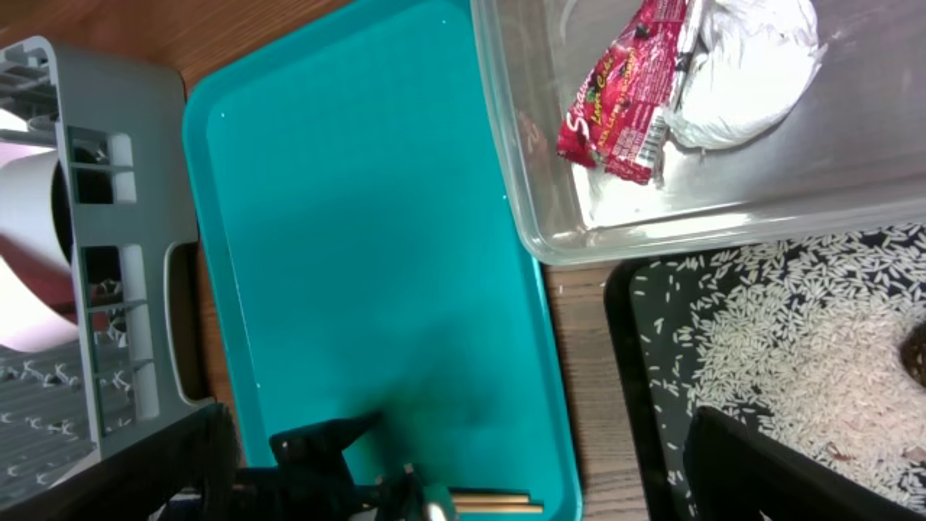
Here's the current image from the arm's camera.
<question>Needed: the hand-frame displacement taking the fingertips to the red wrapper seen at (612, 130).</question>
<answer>right: 0.088 m, up: 0.026 m, forward: 0.206 m</answer>
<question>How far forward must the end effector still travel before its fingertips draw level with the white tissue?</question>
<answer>around 0.169 m</answer>
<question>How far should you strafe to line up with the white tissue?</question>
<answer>right: 0.141 m</answer>
